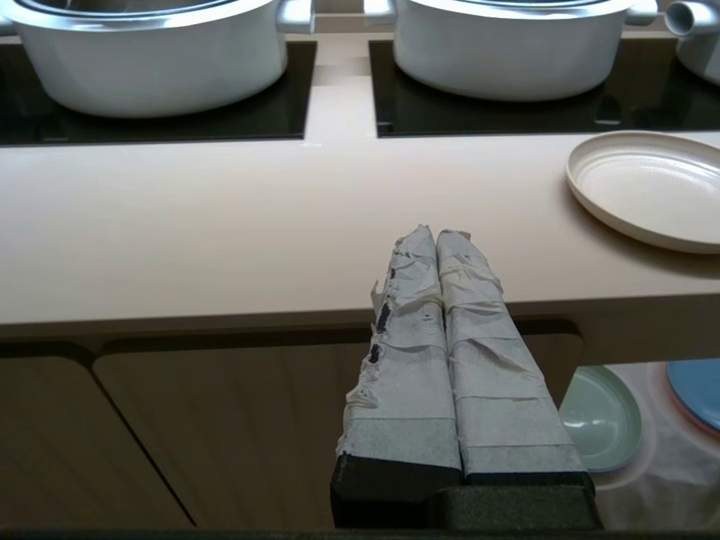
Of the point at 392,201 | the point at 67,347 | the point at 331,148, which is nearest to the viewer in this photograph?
the point at 67,347

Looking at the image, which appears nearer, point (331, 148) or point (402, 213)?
point (402, 213)

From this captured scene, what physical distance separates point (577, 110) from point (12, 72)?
0.796 meters

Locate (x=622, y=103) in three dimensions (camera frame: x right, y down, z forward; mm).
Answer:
(355, -226, 630)

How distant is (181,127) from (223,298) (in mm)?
313

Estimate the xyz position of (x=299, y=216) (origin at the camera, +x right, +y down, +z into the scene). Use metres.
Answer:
(-0.055, -0.050, 0.459)

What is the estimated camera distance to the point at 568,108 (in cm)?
62.4

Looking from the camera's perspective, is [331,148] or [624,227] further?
[331,148]

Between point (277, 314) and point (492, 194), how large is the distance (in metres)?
0.245

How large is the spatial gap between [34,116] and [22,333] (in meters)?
0.377

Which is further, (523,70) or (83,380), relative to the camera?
(523,70)

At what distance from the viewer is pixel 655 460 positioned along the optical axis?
0.687 m

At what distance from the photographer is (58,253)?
1.424 feet

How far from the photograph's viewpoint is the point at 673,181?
1.578ft

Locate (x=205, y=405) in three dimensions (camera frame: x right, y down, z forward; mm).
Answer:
(-135, 120, 438)

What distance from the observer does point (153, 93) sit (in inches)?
22.87

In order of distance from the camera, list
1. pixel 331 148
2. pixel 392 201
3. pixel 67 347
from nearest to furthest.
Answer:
pixel 67 347
pixel 392 201
pixel 331 148

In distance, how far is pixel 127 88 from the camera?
57.4 centimetres

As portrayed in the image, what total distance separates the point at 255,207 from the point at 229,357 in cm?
15.1

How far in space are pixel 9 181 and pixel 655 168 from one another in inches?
26.76

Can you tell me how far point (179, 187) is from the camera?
504 mm

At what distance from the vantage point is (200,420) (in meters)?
0.454

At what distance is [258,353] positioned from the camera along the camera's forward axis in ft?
1.292
